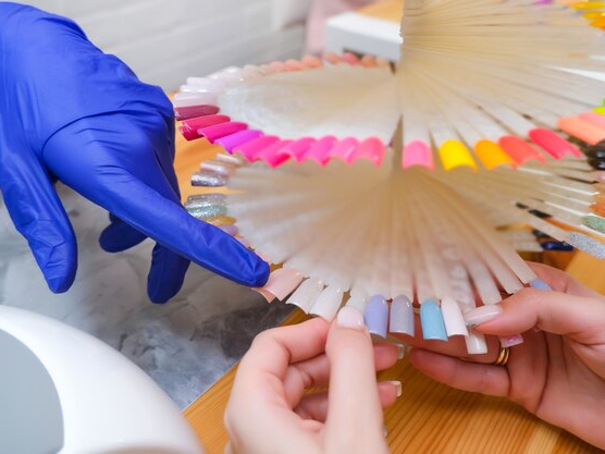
Input: In this picture, how far from the camera is the blue nail tip sample at [432, 321] in cm?
Output: About 41.0 centimeters
Input: farther from camera: the glitter nail sample at [589, 245] or the yellow nail tip sample at [492, 155]?
Output: The glitter nail sample
Input: Please report the distance between the lens and the orange nail tip sample at [585, 130]. Give it in cm.
Output: About 39.8 centimeters
